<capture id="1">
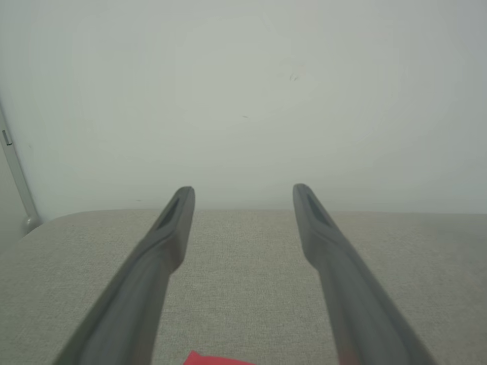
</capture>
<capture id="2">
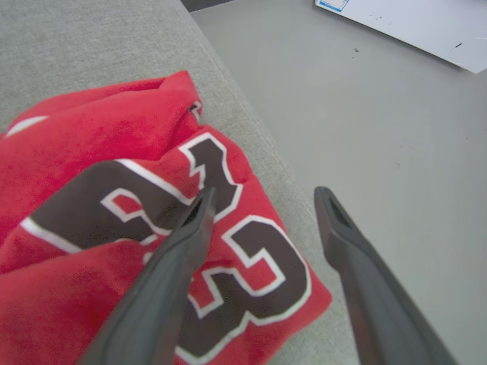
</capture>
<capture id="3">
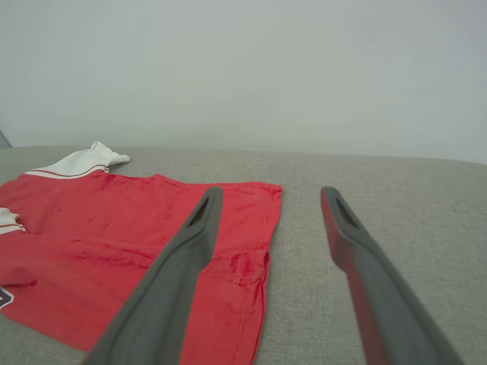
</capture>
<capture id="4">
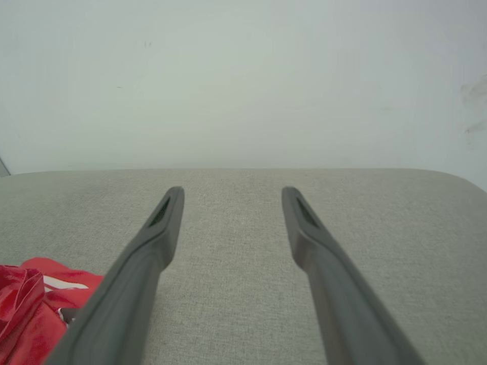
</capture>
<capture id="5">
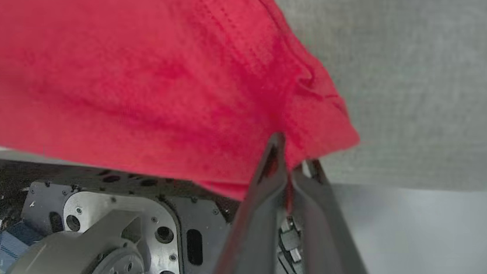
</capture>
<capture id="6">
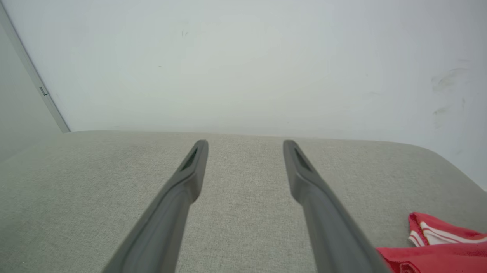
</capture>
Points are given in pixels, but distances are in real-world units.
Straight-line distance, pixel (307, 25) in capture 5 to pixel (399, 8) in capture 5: 3.4 centimeters.
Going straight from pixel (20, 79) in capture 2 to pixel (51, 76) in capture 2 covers 1.5 centimeters.
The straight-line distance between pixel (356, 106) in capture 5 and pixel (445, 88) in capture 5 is 3.4 centimeters.
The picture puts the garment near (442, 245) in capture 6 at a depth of 19.7 centimeters.
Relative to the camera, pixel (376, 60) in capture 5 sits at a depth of 10.3 centimeters.
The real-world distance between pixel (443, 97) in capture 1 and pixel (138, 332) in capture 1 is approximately 75.1 centimeters.
